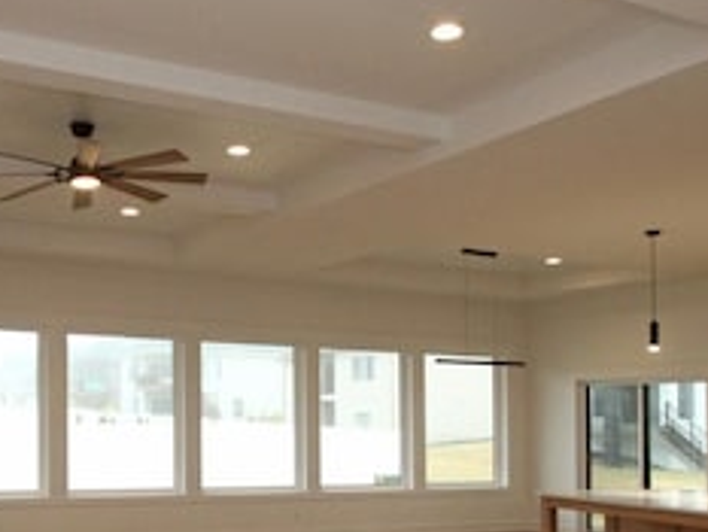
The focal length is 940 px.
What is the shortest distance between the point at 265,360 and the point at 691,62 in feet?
21.9

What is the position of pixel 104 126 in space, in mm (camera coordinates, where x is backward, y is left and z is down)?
(-5656, 1502, -820)

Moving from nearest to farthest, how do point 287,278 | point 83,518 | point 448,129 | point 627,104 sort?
1. point 627,104
2. point 448,129
3. point 83,518
4. point 287,278

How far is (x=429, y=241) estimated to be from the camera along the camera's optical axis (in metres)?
8.24

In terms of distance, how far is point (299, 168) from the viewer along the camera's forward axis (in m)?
6.79

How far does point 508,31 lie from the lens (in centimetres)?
450

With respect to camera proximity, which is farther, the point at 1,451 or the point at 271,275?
the point at 271,275

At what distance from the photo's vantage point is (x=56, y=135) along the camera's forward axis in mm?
5751

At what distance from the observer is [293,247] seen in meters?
8.50

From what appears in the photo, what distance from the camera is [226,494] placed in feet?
31.4

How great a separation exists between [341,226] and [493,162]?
2.05m

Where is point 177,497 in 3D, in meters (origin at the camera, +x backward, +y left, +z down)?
(-9.28, 1.81, 2.36)

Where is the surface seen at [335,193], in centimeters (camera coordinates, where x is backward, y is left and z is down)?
(-662, 15, -47)

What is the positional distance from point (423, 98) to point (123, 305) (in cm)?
489

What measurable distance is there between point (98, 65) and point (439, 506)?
7.91 m

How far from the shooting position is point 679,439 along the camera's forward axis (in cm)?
1068

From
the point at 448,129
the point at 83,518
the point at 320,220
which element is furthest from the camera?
the point at 83,518

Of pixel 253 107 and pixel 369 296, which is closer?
pixel 253 107

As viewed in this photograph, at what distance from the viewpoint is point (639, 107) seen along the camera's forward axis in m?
4.80

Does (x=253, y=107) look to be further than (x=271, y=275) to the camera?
No

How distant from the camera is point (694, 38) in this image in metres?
4.22

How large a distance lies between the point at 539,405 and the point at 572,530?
1.59 m

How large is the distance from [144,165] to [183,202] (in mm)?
1896
